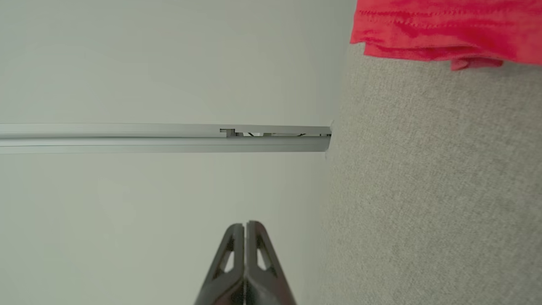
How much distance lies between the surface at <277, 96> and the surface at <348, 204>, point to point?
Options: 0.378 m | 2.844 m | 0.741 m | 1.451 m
0.378 m

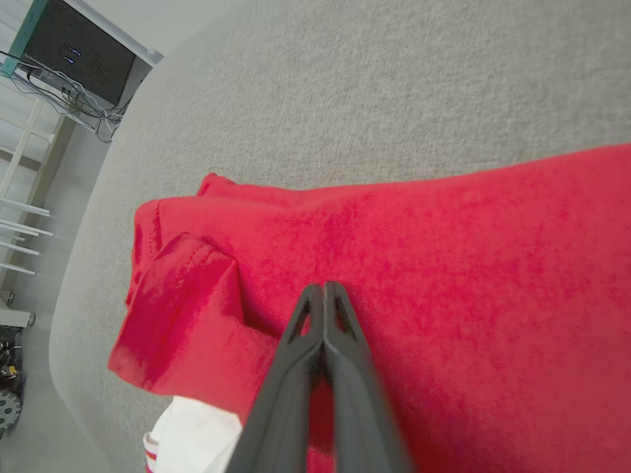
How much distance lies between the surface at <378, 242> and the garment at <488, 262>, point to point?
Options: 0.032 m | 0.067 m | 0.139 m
0.032 m

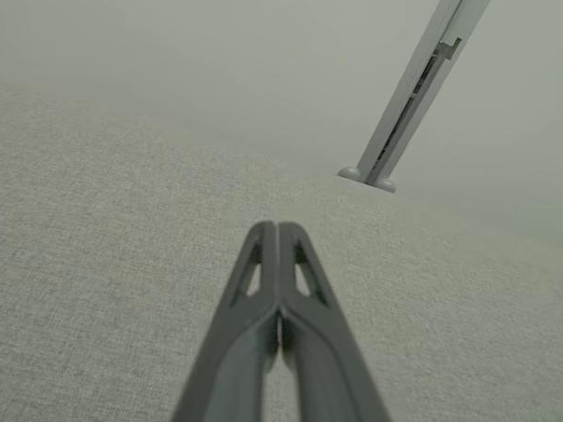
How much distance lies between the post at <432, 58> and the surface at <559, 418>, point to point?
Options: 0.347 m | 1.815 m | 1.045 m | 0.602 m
0.602 m

